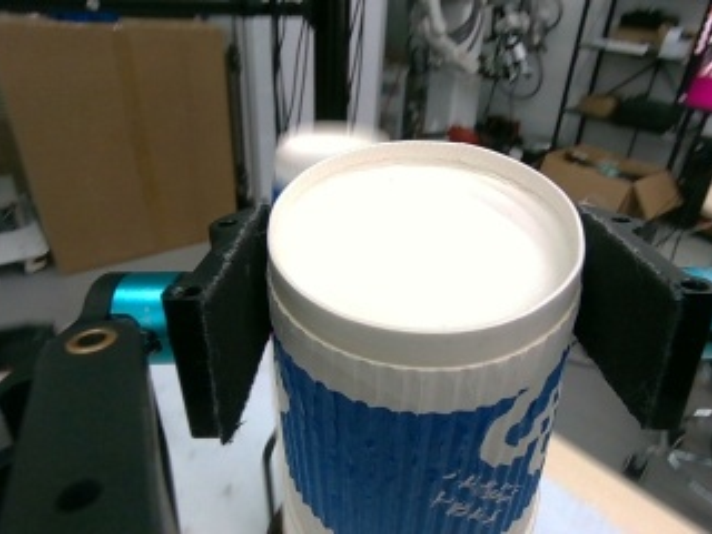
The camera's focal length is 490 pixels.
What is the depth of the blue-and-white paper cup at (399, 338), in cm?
8.9
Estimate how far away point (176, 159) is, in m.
1.974
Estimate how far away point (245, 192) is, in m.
2.265
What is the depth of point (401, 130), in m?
3.256
